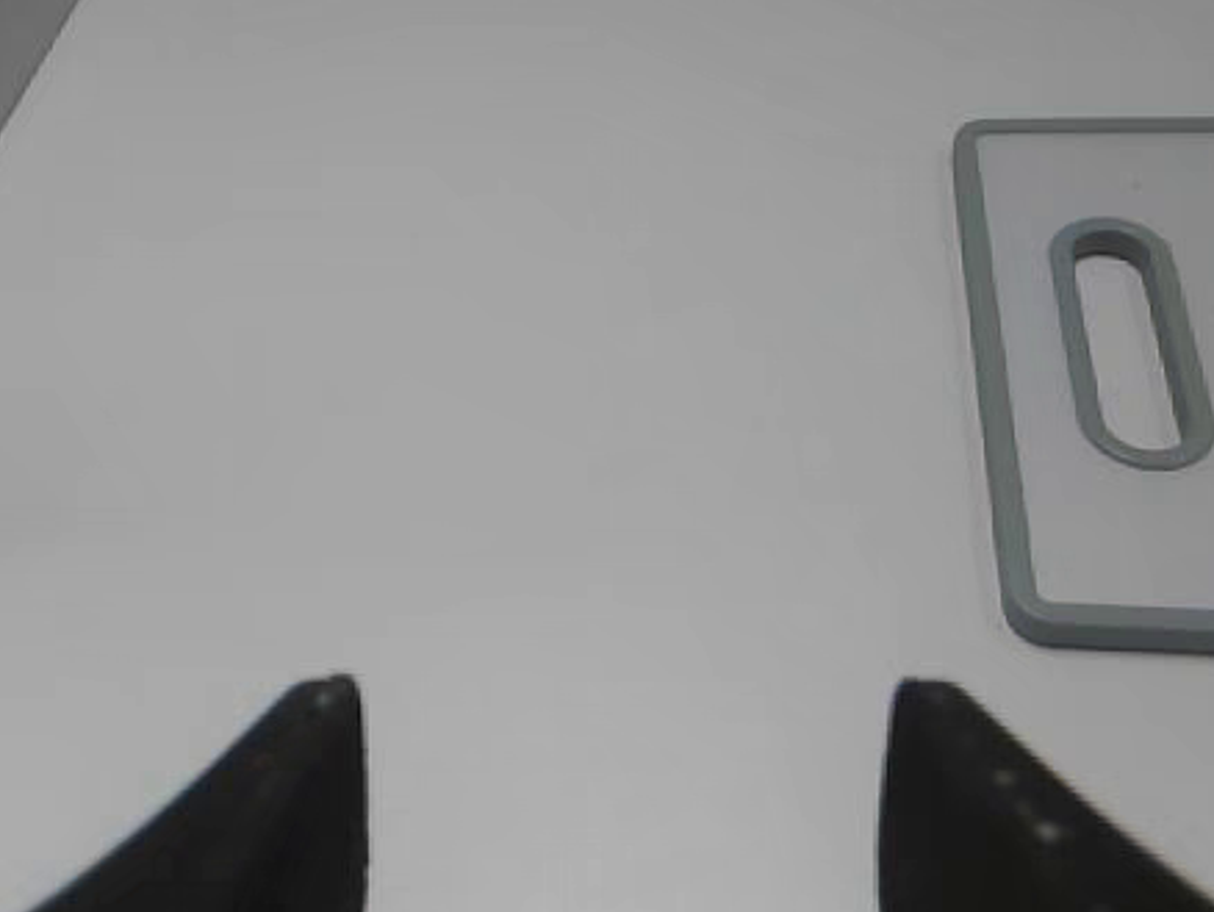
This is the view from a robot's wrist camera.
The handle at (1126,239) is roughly 40 mm across.
